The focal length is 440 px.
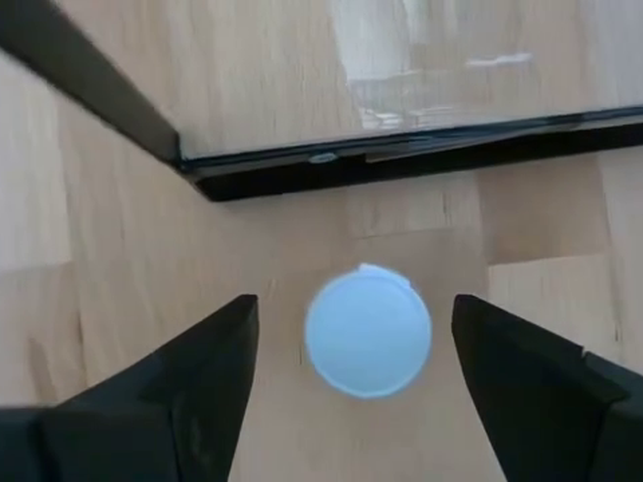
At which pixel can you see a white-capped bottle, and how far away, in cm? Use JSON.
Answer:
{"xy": [366, 332], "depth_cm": 8.8}

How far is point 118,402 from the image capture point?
0.188ft

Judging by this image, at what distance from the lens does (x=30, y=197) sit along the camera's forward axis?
145mm

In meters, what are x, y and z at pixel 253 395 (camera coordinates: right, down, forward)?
(-0.023, 0.053, 0.147)

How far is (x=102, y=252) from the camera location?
146mm

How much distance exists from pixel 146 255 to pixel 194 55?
7.2cm

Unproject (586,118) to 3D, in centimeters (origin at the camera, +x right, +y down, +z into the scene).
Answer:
(6.6, -3.1, 10.7)

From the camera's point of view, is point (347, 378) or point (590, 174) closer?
point (347, 378)

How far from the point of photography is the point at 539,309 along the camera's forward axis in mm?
152

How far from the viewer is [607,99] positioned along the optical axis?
4.20 inches

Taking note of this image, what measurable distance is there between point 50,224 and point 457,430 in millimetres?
156

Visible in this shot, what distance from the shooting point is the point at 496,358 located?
0.280ft

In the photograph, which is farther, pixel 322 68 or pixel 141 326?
pixel 141 326

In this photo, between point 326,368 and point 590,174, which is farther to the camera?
point 590,174

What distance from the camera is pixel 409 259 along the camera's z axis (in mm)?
151

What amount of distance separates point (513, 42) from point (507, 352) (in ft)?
0.247

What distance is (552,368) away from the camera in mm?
68

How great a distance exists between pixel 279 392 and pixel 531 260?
0.326 ft
